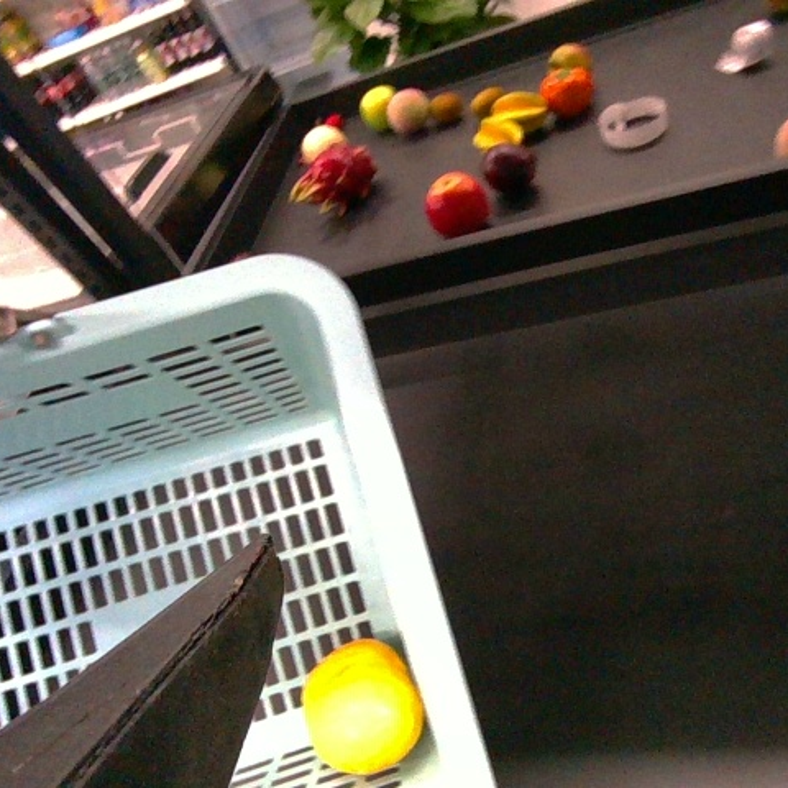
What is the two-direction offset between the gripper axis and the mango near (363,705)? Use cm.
To line the gripper up with the mango near (363,705) in its own frame, it should move 6.9 centimetres to the left and 24.8 centimetres down.
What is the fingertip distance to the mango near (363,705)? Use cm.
From the fingertips, the distance to the mango near (363,705) comes to 29.6 centimetres.
